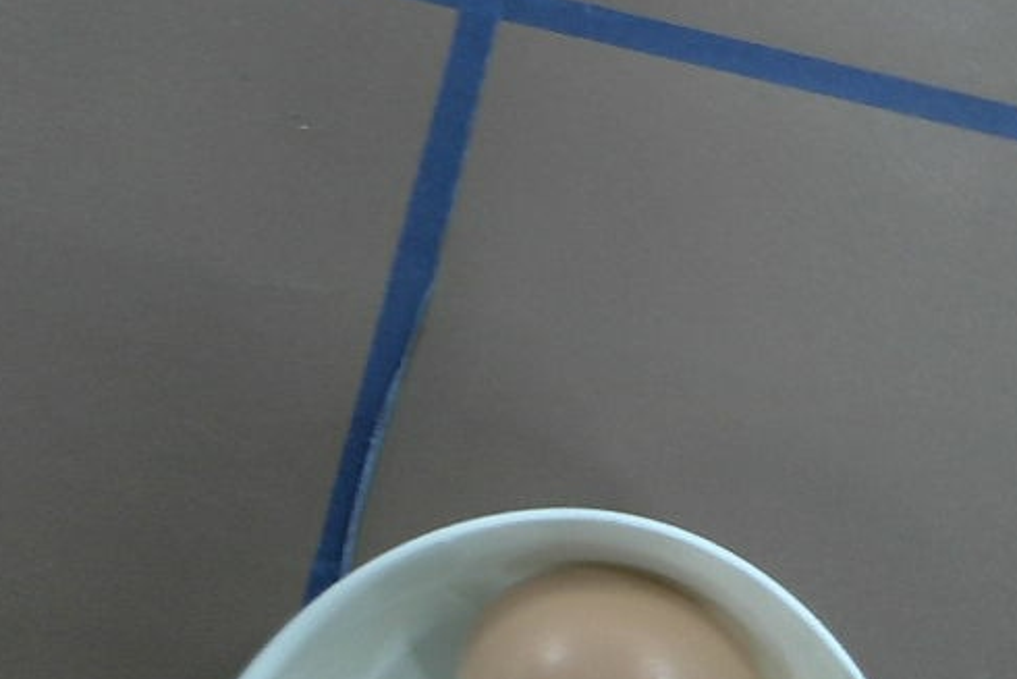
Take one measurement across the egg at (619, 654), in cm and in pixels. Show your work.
Real size ~ 5.1 cm
Endpoints: (465, 654), (750, 654)
Size in pixels = 750 - 465 = 285 px
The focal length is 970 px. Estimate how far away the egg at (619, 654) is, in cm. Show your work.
Distance from the camera = focal length * real size / size in pixels = 970 * 5.1 / 285 = 17.4 cm
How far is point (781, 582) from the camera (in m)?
0.211
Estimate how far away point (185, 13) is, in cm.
22.8
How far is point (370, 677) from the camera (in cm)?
18.3
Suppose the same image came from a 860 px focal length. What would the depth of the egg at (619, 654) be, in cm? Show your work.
Distance from the camera = focal length * real size / size in pixels = 860 * 5.1 / 285 = 15.4 cm
